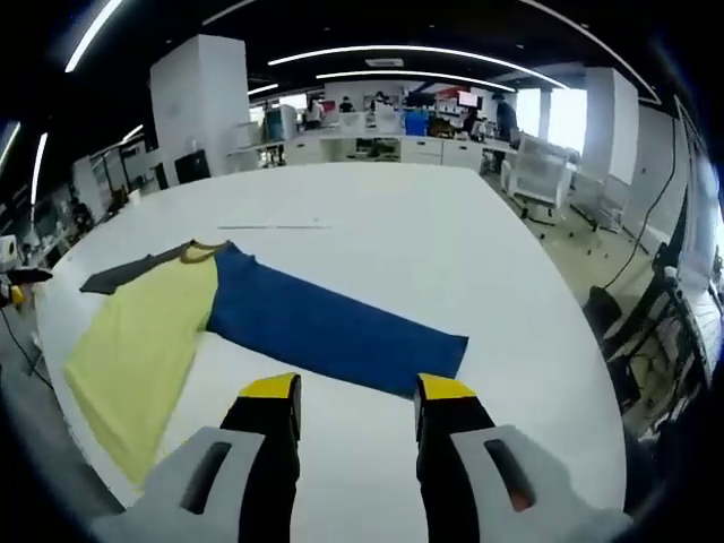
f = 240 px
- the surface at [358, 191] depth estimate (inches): 25.0
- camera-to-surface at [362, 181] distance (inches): 27.9
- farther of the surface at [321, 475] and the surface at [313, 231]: surface at [313, 231]
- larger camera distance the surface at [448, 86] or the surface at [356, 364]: surface at [448, 86]
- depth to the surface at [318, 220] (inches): 19.7
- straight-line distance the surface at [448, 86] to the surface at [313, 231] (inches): 254.8
